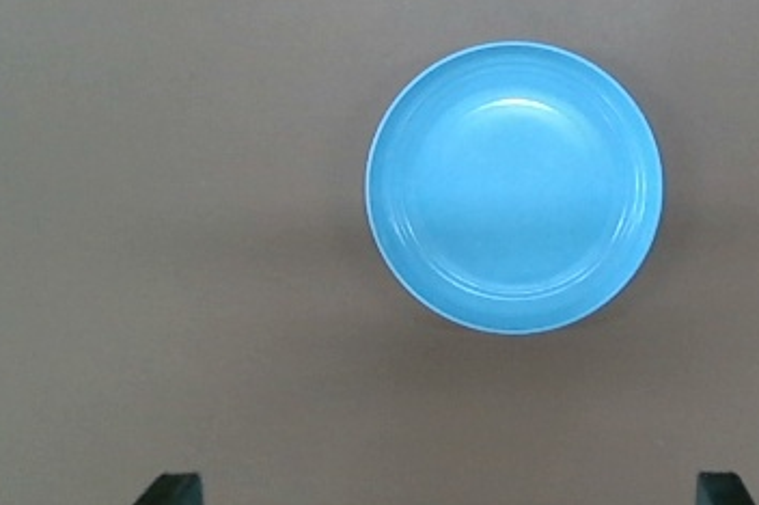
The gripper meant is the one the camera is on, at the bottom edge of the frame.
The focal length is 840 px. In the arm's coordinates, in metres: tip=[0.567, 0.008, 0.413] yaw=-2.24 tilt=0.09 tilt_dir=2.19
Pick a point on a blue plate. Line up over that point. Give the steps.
Blue plate: at (514, 165)
Spot straight below the gripper: (505, 161)
Error right in the picture ≈ 0.005 m
Error up in the picture ≈ -0.002 m
Picture right, in the arm's axes = (cos(yaw), sin(yaw)) = (cos(-2.24), sin(-2.24)) = (-0.620, -0.784)
Picture up, in the arm's axes = (-sin(yaw), cos(yaw)) = (0.784, -0.620)
Move = error right * picture right + error up * picture up = 0.005 * (-0.620, -0.784) + (-0.002) * (0.784, -0.620) = (-0.005, -0.003) m
Target = tip + move = (0.567, 0.008) + (-0.005, -0.003) = (0.562, 0.005) m
Distance to move = sqrt((-0.005)^2 + (-0.003)^2) = 0.006 m
Already lined up (within 0.02 m)? 0.006 < 0.02, so yes
